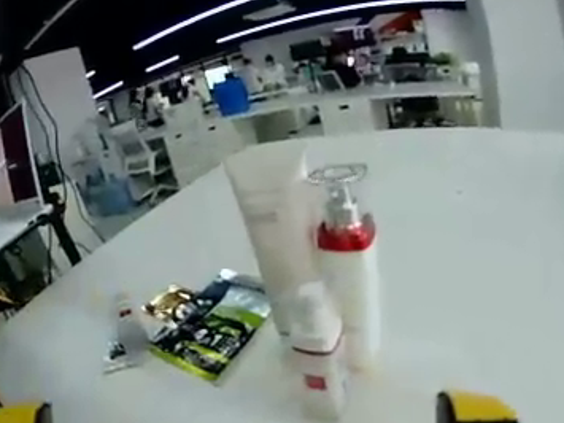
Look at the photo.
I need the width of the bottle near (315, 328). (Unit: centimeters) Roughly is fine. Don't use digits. Three centimetres.
